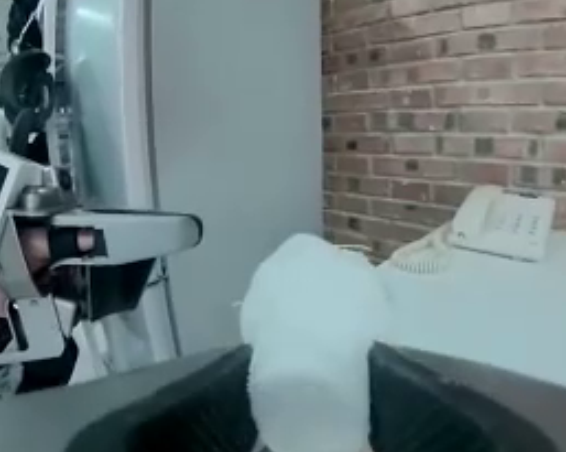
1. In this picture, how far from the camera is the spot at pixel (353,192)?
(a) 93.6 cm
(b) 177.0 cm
(a)
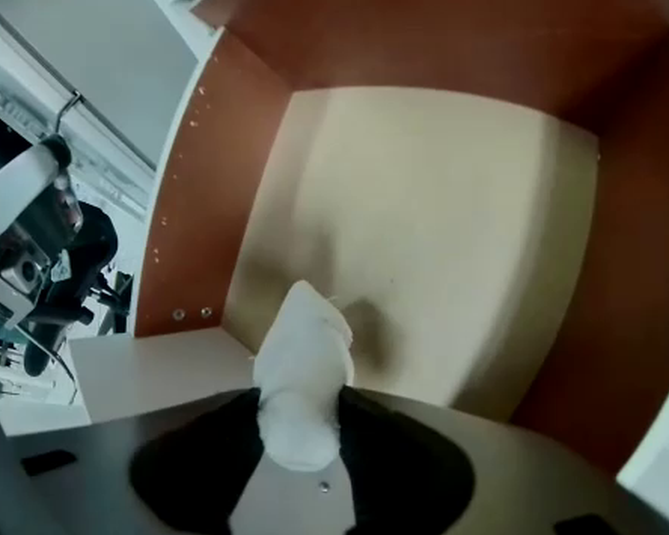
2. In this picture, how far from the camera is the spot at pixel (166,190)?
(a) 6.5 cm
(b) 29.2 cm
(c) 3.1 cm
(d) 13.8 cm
(d)
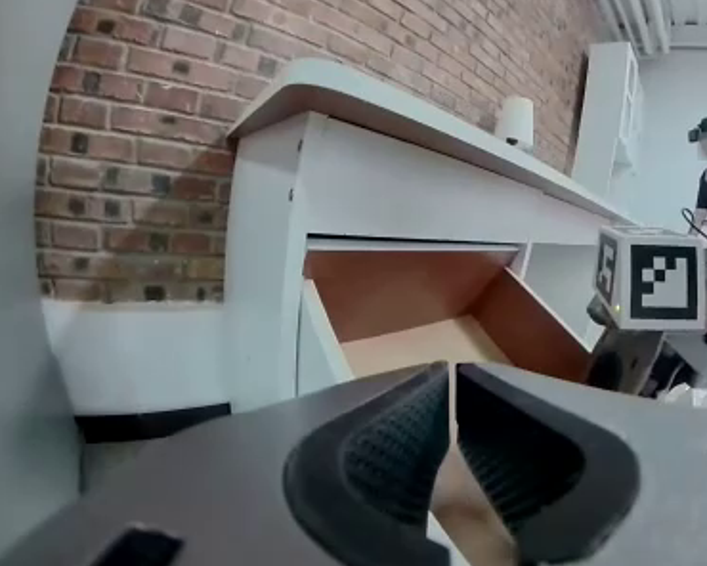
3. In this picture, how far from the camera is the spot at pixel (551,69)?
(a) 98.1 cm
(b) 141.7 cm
(a)
